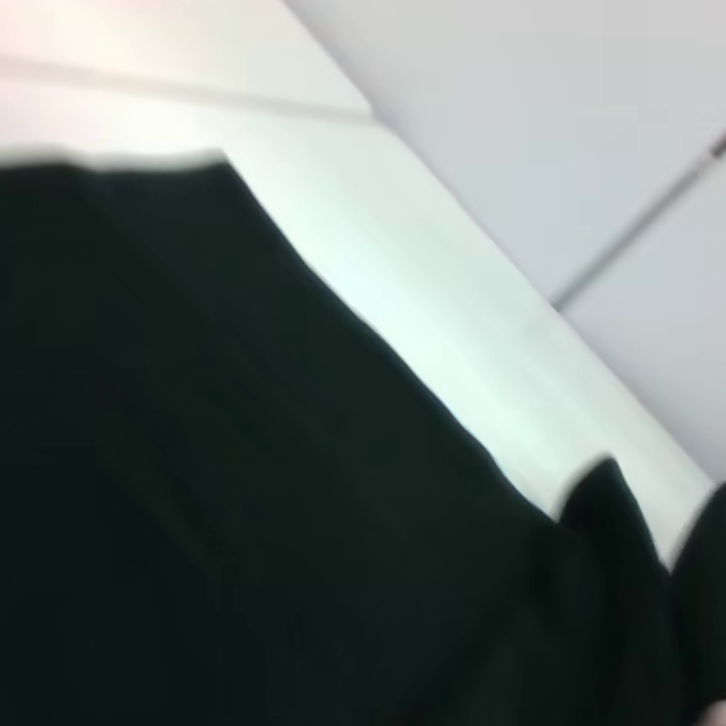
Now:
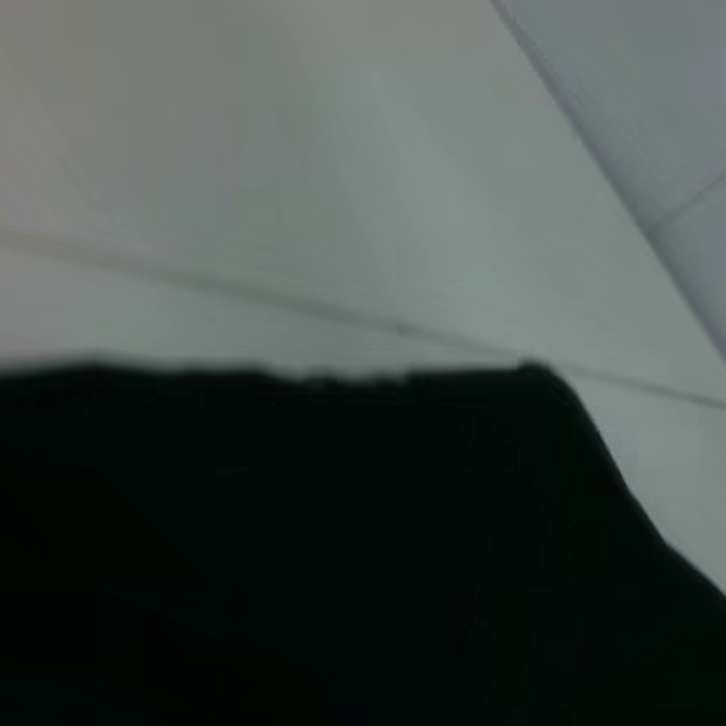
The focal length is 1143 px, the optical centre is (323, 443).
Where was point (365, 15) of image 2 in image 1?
out of view
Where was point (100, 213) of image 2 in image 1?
out of view
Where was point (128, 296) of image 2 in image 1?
out of view
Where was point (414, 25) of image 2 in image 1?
out of view
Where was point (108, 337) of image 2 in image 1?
out of view
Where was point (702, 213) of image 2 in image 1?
out of view
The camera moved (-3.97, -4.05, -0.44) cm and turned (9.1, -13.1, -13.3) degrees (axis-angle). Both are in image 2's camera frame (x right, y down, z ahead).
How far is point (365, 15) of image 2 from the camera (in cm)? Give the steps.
In image 1: out of view, so can't triangulate
Depth by eye ≈ 81.4 cm
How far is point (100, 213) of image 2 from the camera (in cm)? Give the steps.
In image 1: out of view, so can't triangulate
Depth by eye ≈ 43.6 cm
